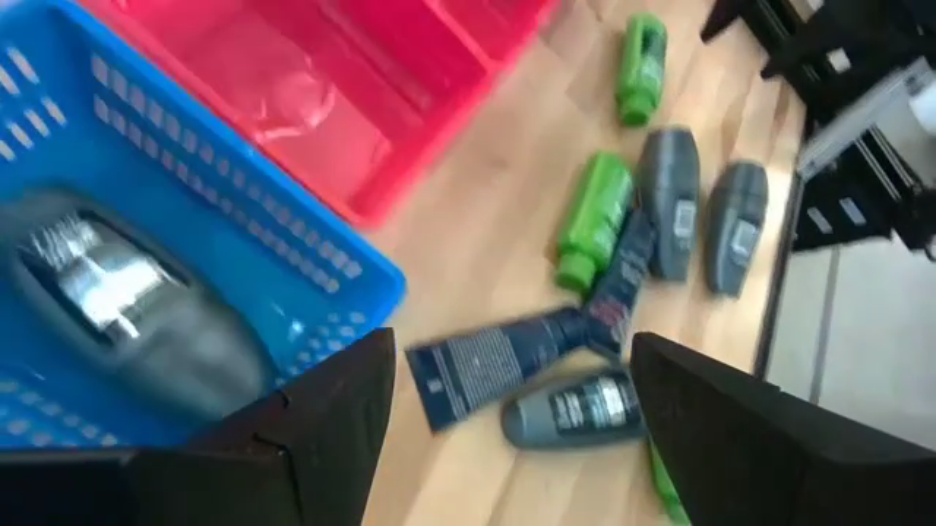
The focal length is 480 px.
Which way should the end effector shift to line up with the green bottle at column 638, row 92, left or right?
Right
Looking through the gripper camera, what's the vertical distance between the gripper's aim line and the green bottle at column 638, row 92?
5.9 cm up
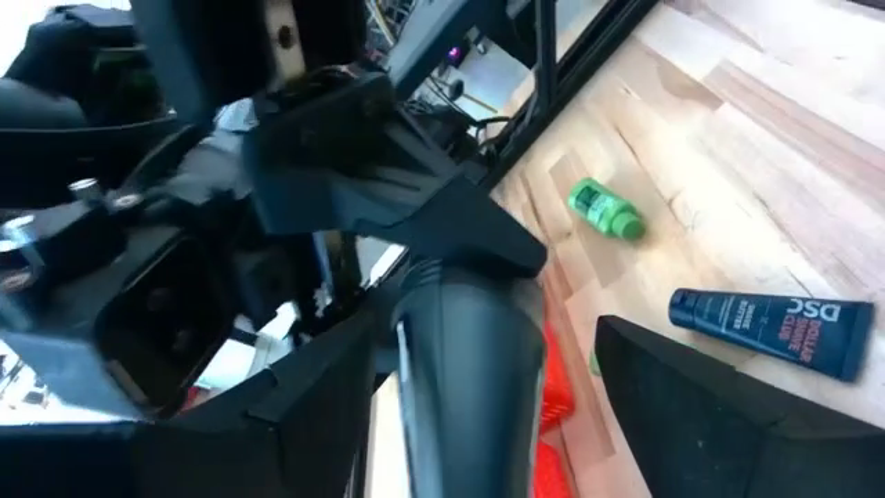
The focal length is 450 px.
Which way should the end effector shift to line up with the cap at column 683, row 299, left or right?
Right
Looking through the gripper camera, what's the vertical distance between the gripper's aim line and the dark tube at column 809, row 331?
7.4 cm down
